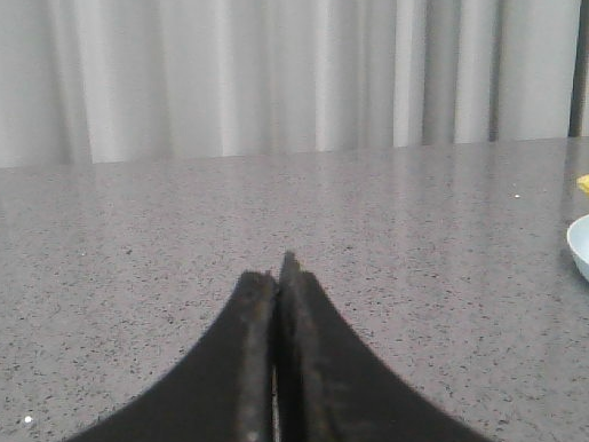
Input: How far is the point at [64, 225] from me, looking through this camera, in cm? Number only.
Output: 51.7
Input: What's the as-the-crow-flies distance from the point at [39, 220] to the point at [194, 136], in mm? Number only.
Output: 266
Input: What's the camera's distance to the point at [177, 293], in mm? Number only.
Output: 380
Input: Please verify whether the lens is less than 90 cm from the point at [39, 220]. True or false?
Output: true
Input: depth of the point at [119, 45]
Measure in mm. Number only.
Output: 690
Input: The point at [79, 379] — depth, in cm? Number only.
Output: 29.5
